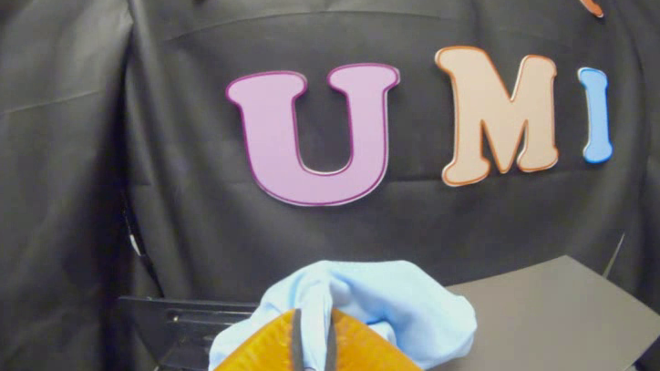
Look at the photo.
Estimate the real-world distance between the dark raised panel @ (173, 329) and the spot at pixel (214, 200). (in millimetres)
296

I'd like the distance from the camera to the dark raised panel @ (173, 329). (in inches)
15

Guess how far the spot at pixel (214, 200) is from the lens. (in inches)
22

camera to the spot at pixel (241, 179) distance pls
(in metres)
0.56

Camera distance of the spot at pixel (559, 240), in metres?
0.61

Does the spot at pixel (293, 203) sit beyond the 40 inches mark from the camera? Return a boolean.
False

